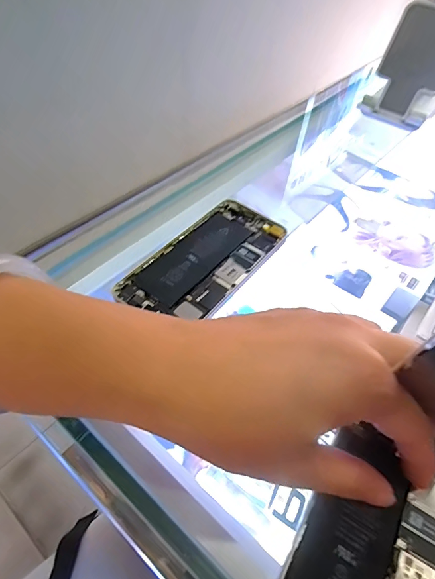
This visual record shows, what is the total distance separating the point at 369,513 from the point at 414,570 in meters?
0.02

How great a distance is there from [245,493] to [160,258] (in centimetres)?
18.0

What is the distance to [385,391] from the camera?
0.13m

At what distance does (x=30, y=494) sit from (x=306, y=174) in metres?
1.03

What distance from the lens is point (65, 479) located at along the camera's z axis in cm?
99.5

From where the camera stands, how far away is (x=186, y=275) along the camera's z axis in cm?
23.9

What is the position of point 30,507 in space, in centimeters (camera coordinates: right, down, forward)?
(-48.3, 56.5, 96.4)

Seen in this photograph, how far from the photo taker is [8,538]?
0.94 meters

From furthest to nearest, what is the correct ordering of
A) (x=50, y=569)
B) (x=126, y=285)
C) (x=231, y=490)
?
(x=50, y=569) > (x=231, y=490) > (x=126, y=285)

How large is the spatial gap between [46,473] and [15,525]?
0.13 m

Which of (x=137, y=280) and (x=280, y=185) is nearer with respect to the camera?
(x=137, y=280)

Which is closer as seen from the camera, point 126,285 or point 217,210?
point 126,285

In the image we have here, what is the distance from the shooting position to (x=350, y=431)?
18.5cm

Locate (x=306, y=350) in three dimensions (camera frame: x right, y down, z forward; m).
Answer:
(0.032, 0.022, 0.134)

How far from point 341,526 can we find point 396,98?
391 mm

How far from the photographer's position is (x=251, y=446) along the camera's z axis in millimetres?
128

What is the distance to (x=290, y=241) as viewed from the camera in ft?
1.82

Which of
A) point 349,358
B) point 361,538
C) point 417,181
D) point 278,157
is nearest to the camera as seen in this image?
point 349,358

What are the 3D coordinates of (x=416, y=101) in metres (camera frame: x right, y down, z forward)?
(0.198, -0.188, 0.372)

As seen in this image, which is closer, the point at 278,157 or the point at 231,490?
the point at 231,490

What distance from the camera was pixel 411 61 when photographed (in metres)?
0.36

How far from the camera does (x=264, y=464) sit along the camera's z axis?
0.441 ft

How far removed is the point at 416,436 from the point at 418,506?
4.9 centimetres
